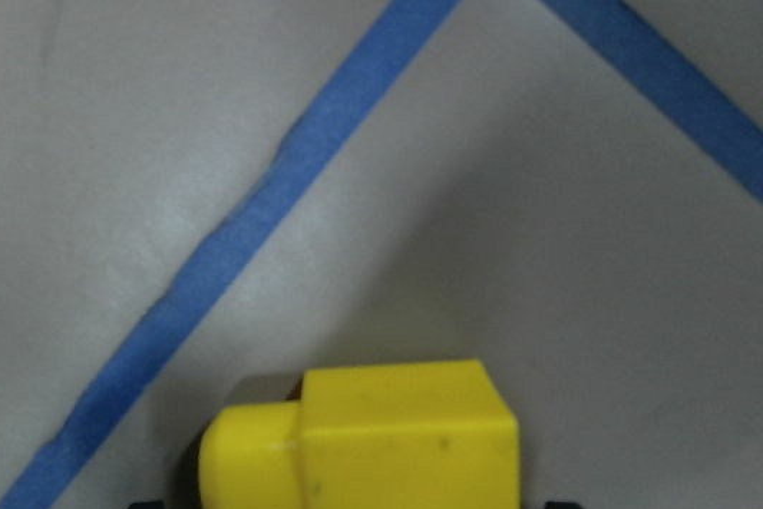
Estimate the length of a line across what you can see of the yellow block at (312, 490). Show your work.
True span ≈ 5.7 cm
Edges: (202, 490), (518, 490)
Span in pixels = 518 − 202 = 316 px
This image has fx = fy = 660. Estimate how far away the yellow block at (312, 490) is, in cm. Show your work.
Depth = focal length × true span ÷ span in pixels = 660 × 5.7 ÷ 316 = 11.9 cm
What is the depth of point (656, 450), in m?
0.146
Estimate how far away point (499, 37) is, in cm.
12.8
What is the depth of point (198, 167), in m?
0.135
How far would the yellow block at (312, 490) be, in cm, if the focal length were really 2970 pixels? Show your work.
Depth = focal length × true span ÷ span in pixels = 2970 × 5.7 ÷ 316 = 53.6 cm
